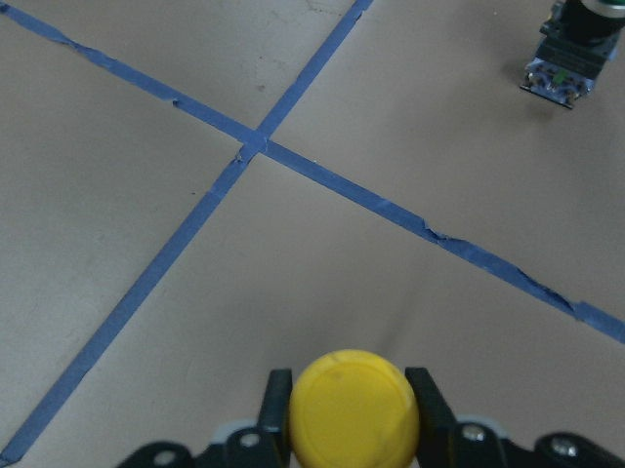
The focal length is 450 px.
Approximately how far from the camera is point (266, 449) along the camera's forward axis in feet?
0.361

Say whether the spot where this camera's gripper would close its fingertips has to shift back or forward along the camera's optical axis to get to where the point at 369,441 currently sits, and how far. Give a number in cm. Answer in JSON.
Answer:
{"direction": "back", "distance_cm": 3.2}

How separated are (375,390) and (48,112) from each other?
0.260m

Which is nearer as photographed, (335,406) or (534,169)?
(335,406)

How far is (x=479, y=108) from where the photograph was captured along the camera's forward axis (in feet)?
0.861

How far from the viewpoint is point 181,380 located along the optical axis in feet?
0.699

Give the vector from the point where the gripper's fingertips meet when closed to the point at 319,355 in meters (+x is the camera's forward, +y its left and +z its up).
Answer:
(0.054, 0.009, 0.000)

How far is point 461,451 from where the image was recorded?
0.107 metres

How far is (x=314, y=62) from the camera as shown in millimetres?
281

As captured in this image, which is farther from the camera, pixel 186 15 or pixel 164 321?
pixel 186 15

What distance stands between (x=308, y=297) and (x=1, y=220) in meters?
0.176

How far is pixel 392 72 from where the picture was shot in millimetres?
275

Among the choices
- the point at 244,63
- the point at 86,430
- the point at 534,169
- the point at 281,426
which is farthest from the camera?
the point at 244,63

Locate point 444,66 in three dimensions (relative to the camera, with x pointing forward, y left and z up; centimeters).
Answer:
(27.5, -7.9, 10.1)

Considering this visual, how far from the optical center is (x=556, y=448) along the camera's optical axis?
0.341ft

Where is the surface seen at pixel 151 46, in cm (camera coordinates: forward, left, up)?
(29.3, 10.5, 12.2)

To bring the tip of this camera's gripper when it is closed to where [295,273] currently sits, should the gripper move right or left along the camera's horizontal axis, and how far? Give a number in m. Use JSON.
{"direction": "left", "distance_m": 0.021}

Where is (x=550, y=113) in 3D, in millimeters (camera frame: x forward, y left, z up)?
(259, -135, 69)

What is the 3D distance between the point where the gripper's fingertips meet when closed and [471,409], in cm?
7.5

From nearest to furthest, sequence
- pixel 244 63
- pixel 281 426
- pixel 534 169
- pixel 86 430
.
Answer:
pixel 281 426 → pixel 86 430 → pixel 534 169 → pixel 244 63

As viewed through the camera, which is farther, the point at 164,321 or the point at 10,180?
the point at 10,180

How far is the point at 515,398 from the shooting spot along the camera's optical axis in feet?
0.666

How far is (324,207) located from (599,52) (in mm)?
158

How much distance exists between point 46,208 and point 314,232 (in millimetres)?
150

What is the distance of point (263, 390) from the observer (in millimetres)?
209

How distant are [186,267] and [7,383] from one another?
99mm

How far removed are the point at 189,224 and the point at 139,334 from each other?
61 millimetres
